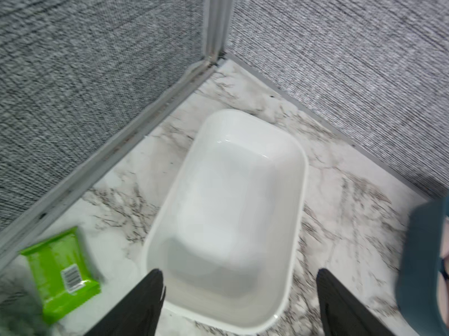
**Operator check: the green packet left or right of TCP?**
left

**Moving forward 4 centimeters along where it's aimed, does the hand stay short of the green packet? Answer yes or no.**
yes

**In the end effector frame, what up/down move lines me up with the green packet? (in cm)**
10.4 centimeters down

